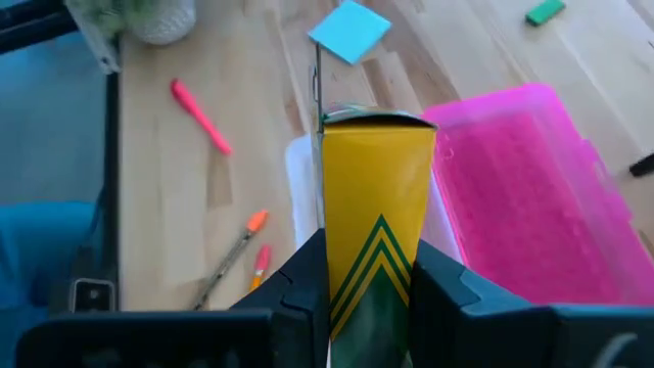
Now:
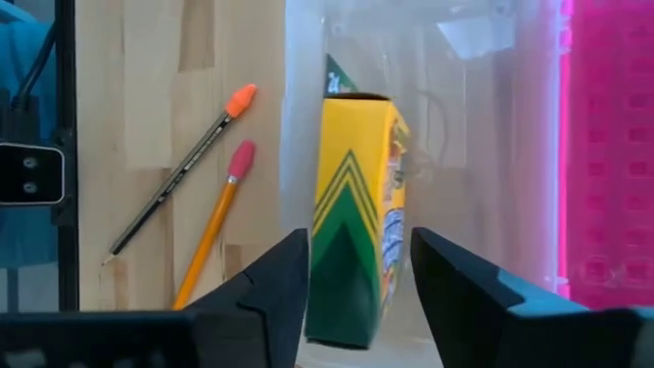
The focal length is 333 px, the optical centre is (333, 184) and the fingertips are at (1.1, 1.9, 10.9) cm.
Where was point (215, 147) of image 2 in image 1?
[240, 255]
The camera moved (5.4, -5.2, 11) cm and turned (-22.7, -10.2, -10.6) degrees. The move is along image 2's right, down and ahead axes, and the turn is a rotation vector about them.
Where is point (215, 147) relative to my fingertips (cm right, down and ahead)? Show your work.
Match in image 1: (240, 255)
Lens distortion: small
With the camera's turn undone = (240, 255) rotated by (22.7, 10.2, 10.6) degrees = (303, 109)
Disparity in x = 303 − 215 = 88 px
Pixels from centre = 303 − 333 = -30 px
Depth = (focal length × move right − pixels from centre × move ahead) ÷ disparity = (333 × 5.4 − (-30) × 11) ÷ 88 = (1798.2 − (-330)) ÷ 88 = 2128.2 ÷ 88 = 24.2 cm
Right of the camera = (x − centre x) × depth ÷ focal length = (215 − 333) × 24.2 ÷ 333 = -8.6 cm
Down from the camera = (y − centre y) × depth ÷ focal length = (147 − 184) × 24.2 ÷ 333 = -2.7 cm
From the fingertips = (right, down, depth) − fingertips = (-8.6, -2.7, 24.2) − (1.1, 1.9, 10.9) = (-9.7, -4.6, 13.3) cm
Would closing now pinch that exact spot? no
